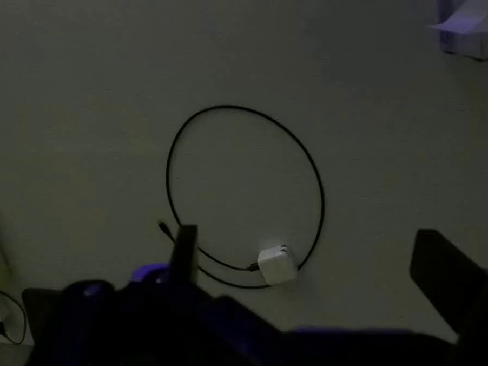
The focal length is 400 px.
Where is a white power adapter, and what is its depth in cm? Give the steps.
Pixel: (276, 263)
Endpoints: (272, 247), (282, 282)
Apparent size = √((282 − 272)² + (282 − 247)²) = 36 px
Physical size ≈ 5.1 cm
Depth = focal length × physical size / apparent size = 400 × 5.1 / 36 = 56.7 cm
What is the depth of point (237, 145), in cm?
52.2
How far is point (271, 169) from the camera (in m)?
0.525
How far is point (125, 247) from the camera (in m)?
0.618
